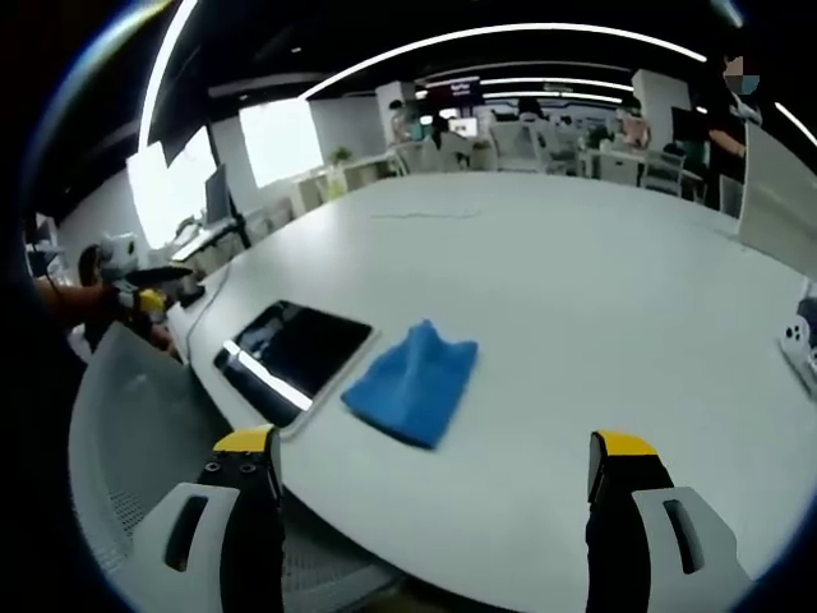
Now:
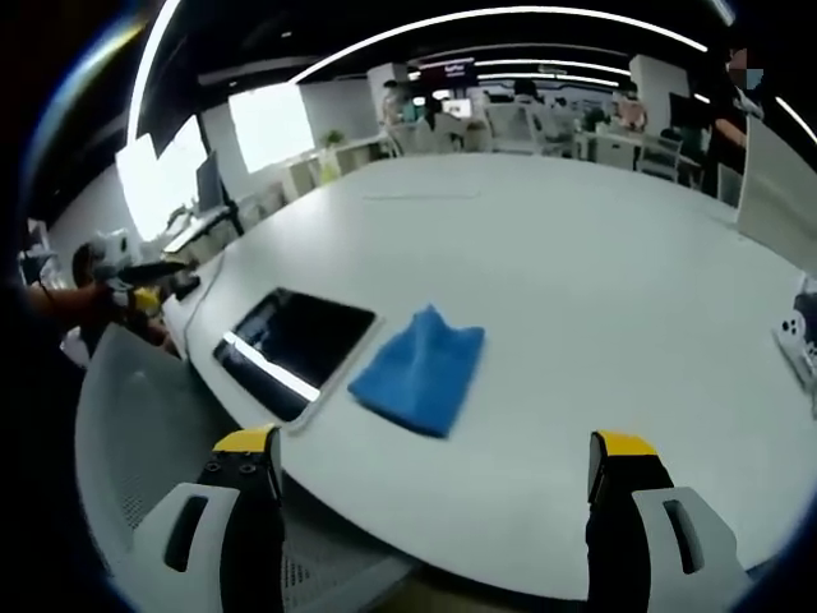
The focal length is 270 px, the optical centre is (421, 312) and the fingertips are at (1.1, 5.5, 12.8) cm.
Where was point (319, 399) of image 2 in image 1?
[311, 408]
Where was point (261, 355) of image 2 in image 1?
[259, 364]
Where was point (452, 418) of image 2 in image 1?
[443, 430]
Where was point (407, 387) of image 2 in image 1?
[399, 399]
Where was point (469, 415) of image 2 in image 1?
[460, 427]
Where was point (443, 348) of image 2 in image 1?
[436, 361]
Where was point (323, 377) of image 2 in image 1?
[317, 387]
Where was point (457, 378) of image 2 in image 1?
[450, 391]
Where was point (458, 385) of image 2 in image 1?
[451, 397]
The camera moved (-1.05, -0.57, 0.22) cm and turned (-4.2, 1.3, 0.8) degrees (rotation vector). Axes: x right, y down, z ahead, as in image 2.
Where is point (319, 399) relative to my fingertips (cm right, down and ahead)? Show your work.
In image 1: (311, 408)
Lens distortion: too large to triangulate
Depth ≈ 22.7 cm
Right of the camera ≈ -9.4 cm
Down from the camera ≈ 7.9 cm
From the fingertips = (right, down, depth) − fingertips = (-9.4, 7.9, 22.7) − (1.1, 5.5, 12.8) = (-10.5, 2.4, 9.9) cm
Is that point where the fingertips would close? no
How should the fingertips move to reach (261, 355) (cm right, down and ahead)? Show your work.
In image 1: (259, 364)
Lens distortion: too large to triangulate
Depth ≈ 28.2 cm
Right of the camera ≈ -19.4 cm
Down from the camera ≈ 5.2 cm
From the fingertips = (right, down, depth) − fingertips = (-19.4, 5.2, 28.2) − (1.1, 5.5, 12.8) = (-20.5, -0.3, 15.4) cm
Is that point where the fingertips would close? no
